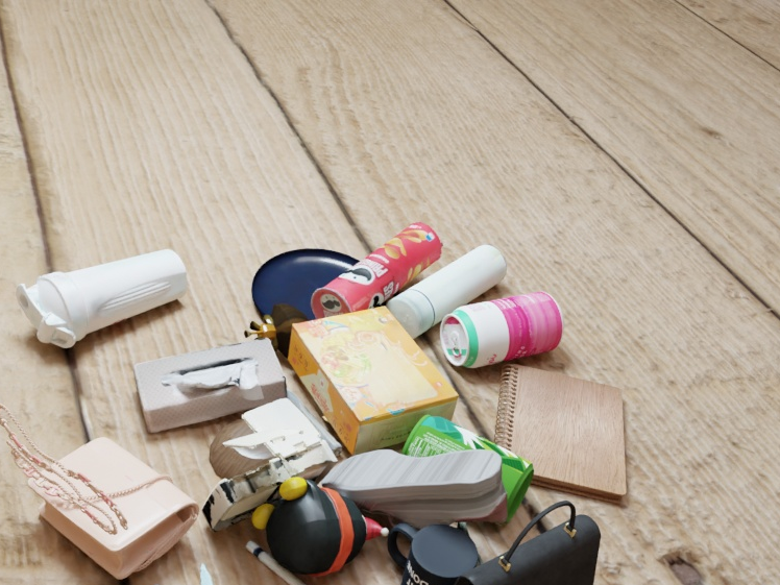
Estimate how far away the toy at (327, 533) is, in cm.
104.0
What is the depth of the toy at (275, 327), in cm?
128.7
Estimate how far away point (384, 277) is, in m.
1.35
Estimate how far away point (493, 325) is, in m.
1.32
